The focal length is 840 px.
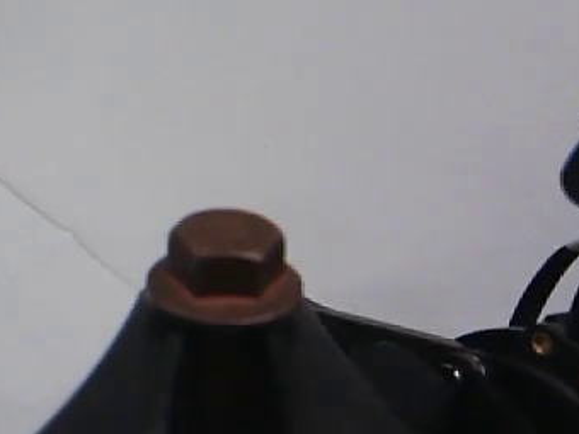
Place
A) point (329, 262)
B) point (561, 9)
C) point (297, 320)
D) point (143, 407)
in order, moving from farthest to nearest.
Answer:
point (329, 262)
point (561, 9)
point (297, 320)
point (143, 407)

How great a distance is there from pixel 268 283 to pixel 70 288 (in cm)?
64.3

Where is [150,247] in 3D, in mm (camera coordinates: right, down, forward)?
(-130, 29, 784)

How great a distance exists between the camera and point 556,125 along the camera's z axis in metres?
0.674

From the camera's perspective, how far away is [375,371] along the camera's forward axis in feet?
0.602

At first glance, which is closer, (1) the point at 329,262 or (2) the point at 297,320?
(2) the point at 297,320

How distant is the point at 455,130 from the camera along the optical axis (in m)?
0.696

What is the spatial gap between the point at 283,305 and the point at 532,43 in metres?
0.602

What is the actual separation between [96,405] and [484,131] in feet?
2.088

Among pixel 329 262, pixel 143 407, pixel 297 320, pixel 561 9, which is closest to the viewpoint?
pixel 143 407

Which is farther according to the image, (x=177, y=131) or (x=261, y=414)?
(x=177, y=131)

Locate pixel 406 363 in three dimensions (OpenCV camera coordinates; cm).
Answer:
(2.4, 3.1, 18.6)

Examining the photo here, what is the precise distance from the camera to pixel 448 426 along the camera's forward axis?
185 millimetres

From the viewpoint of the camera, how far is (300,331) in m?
0.104

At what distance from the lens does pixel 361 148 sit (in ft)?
2.362

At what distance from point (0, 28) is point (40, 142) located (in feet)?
0.379

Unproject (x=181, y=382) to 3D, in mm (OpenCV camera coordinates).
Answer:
(-13, 20, 103)

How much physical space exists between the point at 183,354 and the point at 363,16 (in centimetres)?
62.1

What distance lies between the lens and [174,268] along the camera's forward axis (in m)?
0.107

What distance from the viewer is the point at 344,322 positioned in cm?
22.0

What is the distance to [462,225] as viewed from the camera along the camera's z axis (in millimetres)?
714

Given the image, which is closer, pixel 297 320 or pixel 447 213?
pixel 297 320
